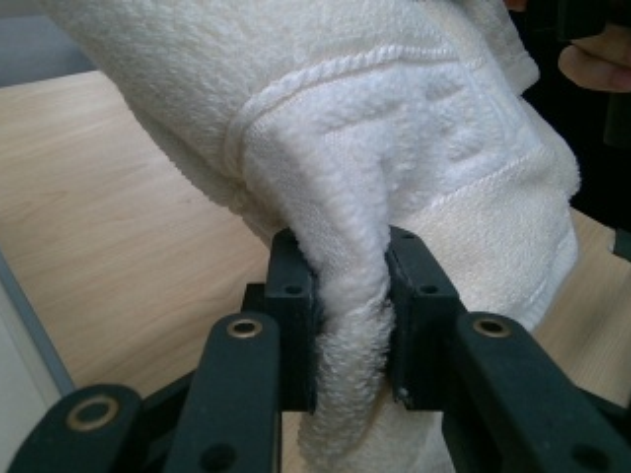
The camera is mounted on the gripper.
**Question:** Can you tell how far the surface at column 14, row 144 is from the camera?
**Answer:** 0.358 m.

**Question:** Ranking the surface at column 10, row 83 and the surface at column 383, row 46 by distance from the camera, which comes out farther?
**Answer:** The surface at column 10, row 83.

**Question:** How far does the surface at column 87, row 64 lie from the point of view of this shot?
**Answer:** 1.610 m.

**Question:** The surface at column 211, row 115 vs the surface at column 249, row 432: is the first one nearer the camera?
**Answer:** No.

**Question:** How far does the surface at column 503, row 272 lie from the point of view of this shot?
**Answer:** 0.120 m.

